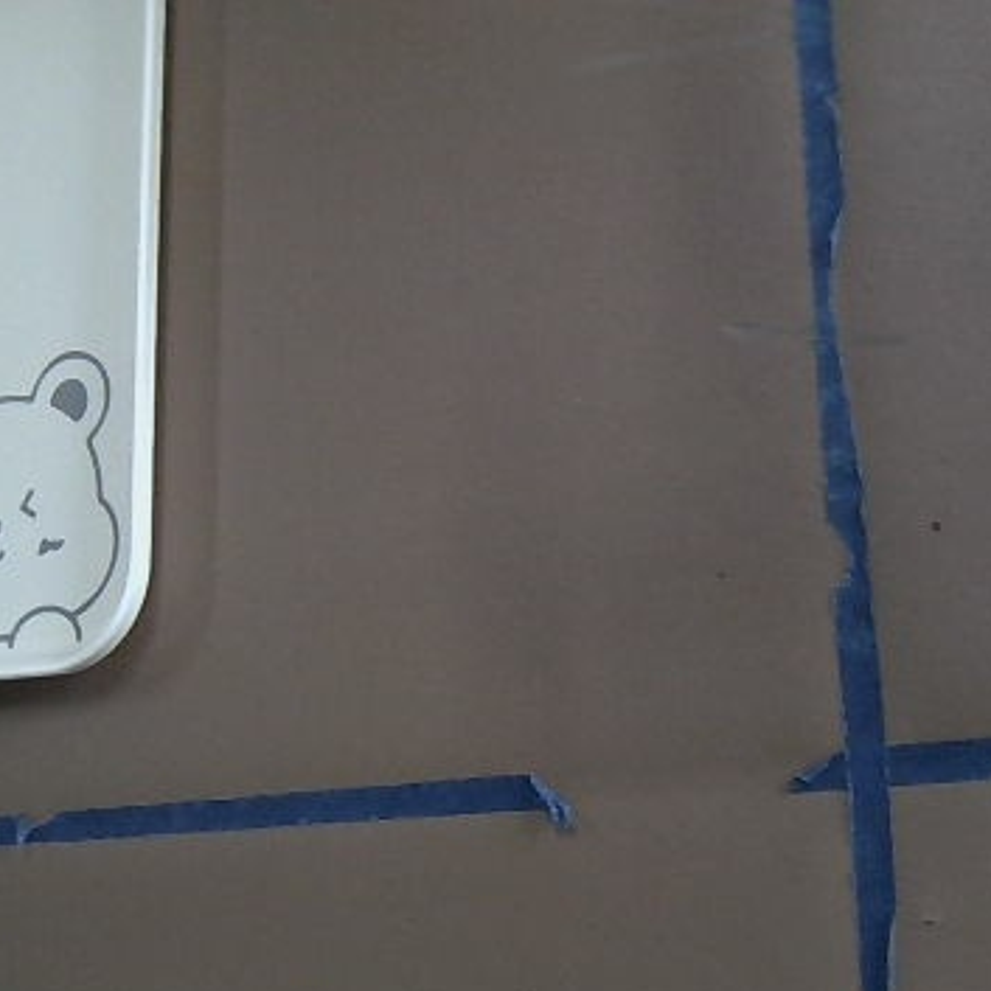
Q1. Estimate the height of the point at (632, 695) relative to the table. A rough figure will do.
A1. Its height is 0 centimetres.

